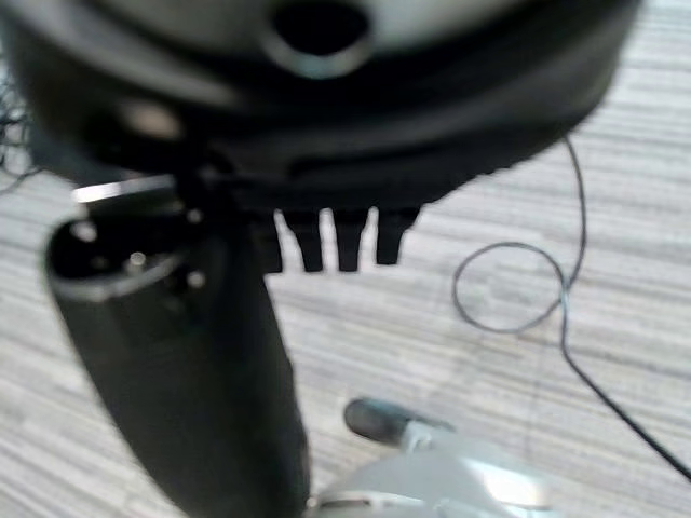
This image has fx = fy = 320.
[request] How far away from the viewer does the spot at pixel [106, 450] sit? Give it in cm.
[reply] approximately 69.5 centimetres
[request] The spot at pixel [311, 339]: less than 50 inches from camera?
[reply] yes
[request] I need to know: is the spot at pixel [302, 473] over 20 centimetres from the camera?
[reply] no
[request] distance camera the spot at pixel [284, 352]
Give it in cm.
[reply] approximately 8.6 centimetres
